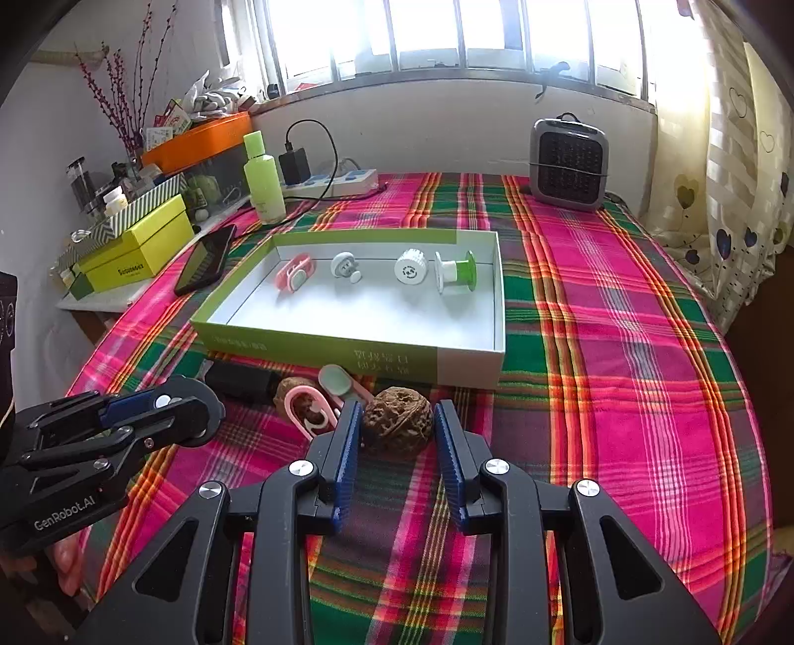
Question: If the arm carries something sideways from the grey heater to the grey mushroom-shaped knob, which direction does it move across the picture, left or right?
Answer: left

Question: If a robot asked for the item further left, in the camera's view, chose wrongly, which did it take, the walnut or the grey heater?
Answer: the grey heater

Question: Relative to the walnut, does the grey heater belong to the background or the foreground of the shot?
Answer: the background

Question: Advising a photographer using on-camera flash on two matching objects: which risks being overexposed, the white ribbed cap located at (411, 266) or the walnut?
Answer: the walnut

